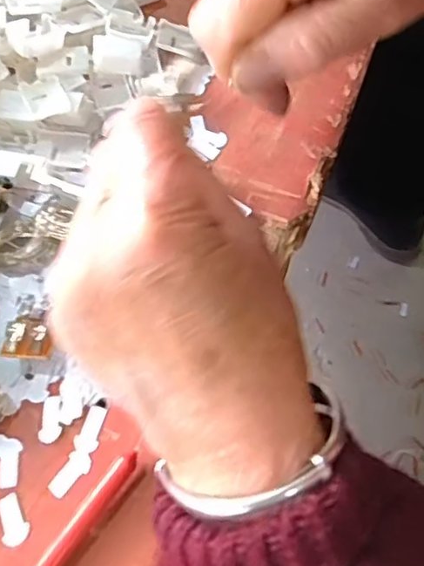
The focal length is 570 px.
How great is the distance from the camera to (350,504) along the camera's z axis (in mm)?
180

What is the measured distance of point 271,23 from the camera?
0.162 meters

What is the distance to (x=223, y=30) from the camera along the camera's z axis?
0.535ft

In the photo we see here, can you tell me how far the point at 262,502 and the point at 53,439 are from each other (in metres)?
0.117

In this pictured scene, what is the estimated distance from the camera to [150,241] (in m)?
0.161

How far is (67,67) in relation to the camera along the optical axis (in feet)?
0.963

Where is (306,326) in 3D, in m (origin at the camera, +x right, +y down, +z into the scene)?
(0.132, 0.049, 0.813)

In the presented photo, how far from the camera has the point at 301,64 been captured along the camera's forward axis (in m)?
0.167

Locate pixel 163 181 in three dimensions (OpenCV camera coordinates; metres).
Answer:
(-0.014, -0.030, 0.166)

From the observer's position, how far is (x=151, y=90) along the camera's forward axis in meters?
0.293

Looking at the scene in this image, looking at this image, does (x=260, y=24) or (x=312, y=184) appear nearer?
(x=260, y=24)

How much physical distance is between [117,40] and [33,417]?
7.35 inches

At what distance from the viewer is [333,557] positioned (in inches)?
7.06

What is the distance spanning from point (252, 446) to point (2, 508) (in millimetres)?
132

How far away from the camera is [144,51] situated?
0.305 meters

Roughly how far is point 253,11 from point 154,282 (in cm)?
8.4

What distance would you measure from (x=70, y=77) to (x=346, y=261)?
60.8 centimetres

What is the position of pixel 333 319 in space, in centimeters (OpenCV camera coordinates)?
(17.0, 4.1, 81.5)

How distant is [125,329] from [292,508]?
2.66 inches
